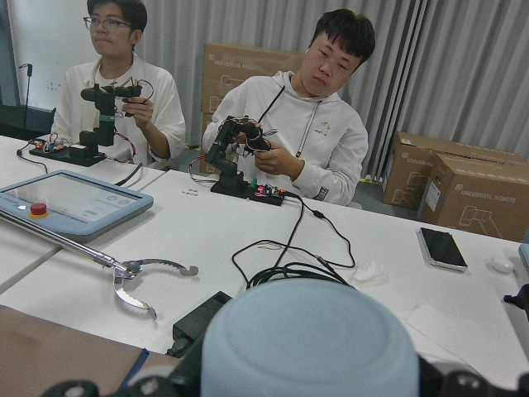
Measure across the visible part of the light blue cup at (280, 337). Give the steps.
True size ≈ 6.4 cm
Opposite edges: (205, 337), (408, 337)
Size in pixels = 408 − 205 = 203 px
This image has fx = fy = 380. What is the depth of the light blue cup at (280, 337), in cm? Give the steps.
Distance from the camera = focal length × true size / size in pixels = 380 × 6.4 / 203 = 12.0 cm
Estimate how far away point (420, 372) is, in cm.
11.5
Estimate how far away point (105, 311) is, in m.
0.606
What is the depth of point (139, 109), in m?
1.201
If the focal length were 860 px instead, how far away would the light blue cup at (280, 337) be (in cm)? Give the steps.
Distance from the camera = focal length × true size / size in pixels = 860 × 6.4 / 203 = 27.1 cm
